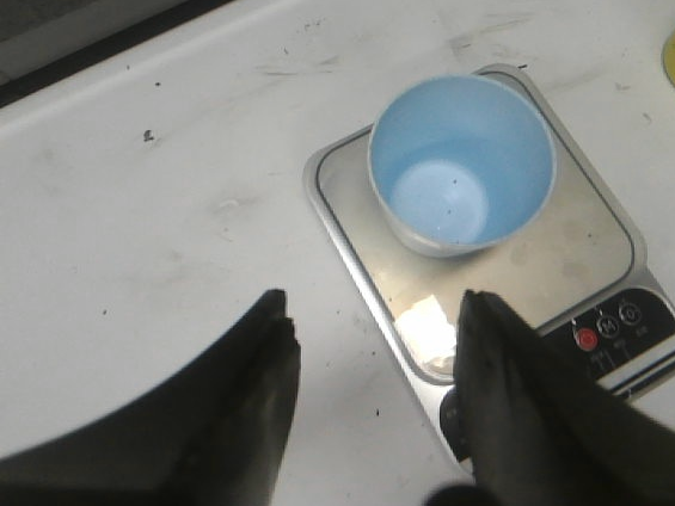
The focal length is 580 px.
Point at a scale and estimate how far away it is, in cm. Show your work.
Location: (571, 272)
Opposite edges: (379, 326), (615, 200)
Apparent size = sqrt((615 - 379)^2 + (326 - 200)^2) = 268 px
Real size ≈ 14.6 cm
Distance from the camera = focal length * real size / apparent size = 580 * 14.6 / 268 = 31.6 cm
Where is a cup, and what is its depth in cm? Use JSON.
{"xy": [462, 148], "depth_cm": 29.1}
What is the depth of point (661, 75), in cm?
38.8
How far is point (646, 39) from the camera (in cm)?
39.6
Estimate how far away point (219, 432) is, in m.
0.073
